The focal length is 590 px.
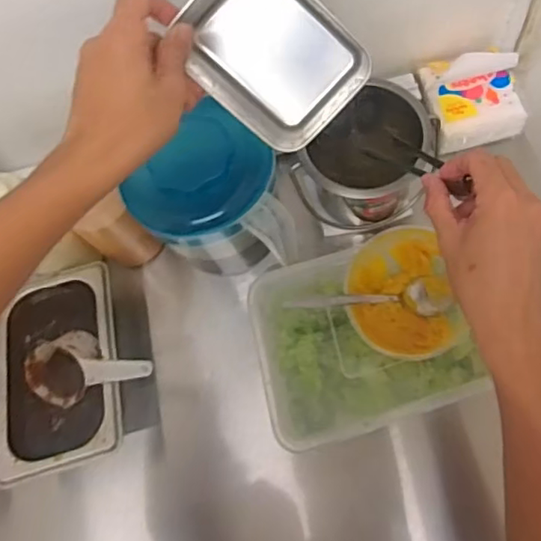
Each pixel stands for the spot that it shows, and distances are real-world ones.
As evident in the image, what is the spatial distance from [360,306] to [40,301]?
306 mm

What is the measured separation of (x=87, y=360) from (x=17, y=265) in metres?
0.249

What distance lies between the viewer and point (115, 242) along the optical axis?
62.1cm

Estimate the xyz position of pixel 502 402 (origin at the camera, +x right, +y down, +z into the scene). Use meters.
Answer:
(0.149, 0.078, 0.379)

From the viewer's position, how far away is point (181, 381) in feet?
3.240

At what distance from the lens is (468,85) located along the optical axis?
2.014 ft

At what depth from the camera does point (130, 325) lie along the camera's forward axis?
0.707 meters

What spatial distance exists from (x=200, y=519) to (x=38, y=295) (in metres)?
0.498

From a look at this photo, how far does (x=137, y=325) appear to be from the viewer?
71.4 centimetres

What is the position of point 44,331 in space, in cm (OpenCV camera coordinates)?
(-20.1, 4.3, 62.0)

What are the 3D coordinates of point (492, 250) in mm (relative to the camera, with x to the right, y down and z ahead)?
(144, -15, 366)

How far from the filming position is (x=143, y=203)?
52.0cm

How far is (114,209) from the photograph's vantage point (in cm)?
57.6

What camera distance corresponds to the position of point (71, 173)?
359 millimetres

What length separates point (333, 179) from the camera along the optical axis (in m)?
0.564
